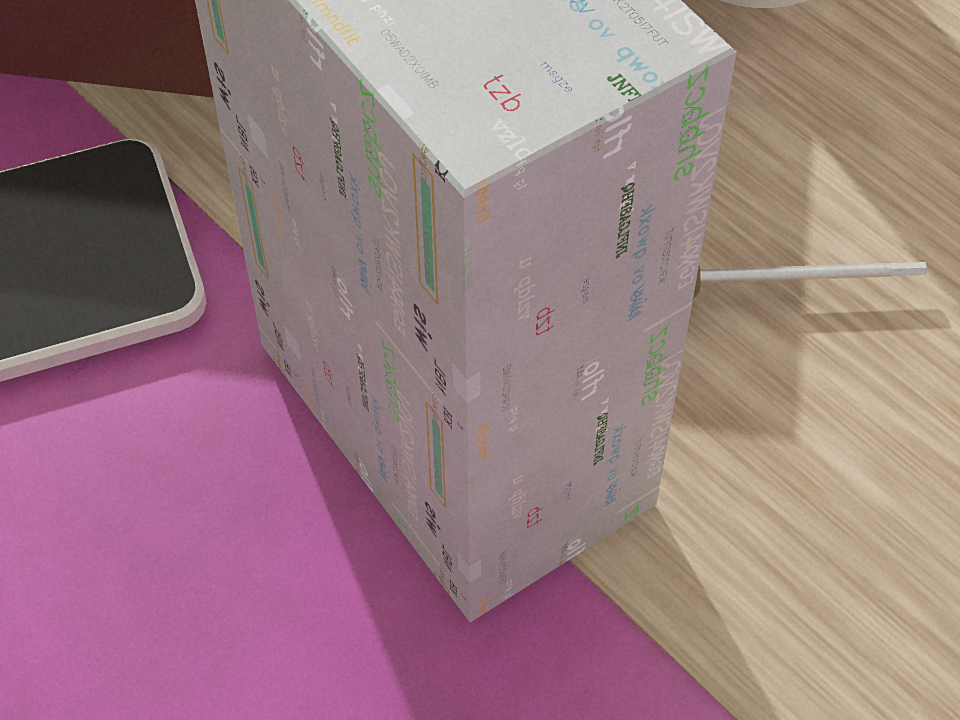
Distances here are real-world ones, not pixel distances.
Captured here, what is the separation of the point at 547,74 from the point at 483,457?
0.299ft

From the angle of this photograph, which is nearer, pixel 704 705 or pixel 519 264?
pixel 519 264

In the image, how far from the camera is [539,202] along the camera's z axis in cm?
28.6

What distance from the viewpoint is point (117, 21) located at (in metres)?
0.481

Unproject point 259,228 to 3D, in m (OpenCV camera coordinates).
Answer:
(-0.052, -0.031, 0.392)

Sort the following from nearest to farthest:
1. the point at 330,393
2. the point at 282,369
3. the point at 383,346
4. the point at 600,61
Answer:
the point at 600,61 < the point at 383,346 < the point at 330,393 < the point at 282,369

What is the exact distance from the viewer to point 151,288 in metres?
0.452

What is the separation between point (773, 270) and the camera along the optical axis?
0.453 metres

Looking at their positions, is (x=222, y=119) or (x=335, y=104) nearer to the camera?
(x=335, y=104)

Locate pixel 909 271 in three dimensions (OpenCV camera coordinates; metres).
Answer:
(0.117, -0.024, 0.454)

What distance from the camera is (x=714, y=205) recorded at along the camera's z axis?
1.570 ft

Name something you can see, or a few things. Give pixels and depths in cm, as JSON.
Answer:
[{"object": "box", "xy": [477, 251], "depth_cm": 28.6}]

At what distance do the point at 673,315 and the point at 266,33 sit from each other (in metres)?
0.102

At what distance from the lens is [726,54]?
0.289 meters

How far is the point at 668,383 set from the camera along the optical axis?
373 mm

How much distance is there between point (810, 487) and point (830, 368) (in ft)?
0.124

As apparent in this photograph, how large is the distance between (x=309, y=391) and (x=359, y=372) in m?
0.054

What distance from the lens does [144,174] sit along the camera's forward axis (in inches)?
18.69
